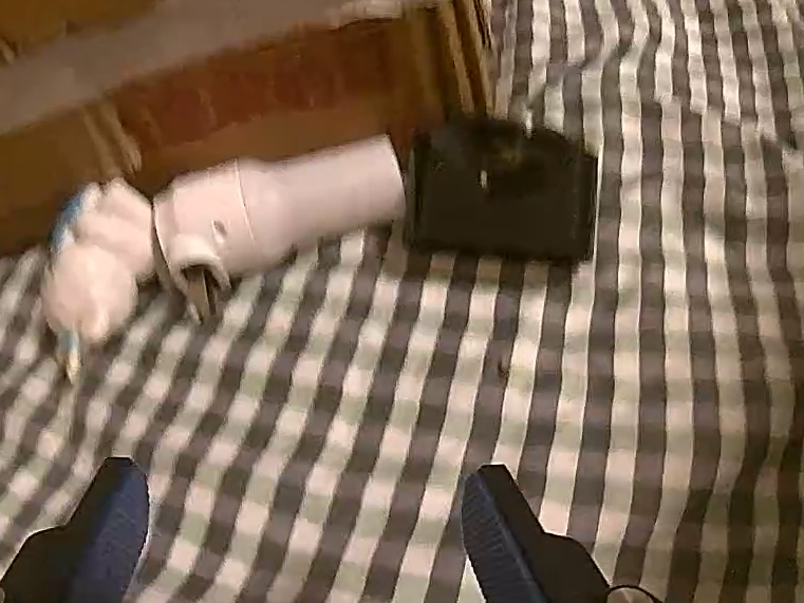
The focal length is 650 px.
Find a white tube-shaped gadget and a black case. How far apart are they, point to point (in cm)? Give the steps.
White tube-shaped gadget: pixel (282, 214), depth ~ 24.8 cm
Black case: pixel (499, 209), depth ~ 22.8 cm
Difference across the image ~ 7.9 cm
Depth difference = 24.8 - 22.8 = 2.0 cm
Distance = sqrt(difference across the image**2 + depth difference**2) = sqrt(7.9**2 + 2.0**2) = 8.1 cm
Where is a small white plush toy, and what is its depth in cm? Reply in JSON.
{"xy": [97, 267], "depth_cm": 24.2}
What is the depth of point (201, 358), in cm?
24.8
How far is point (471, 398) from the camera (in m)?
0.21
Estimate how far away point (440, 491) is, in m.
0.20
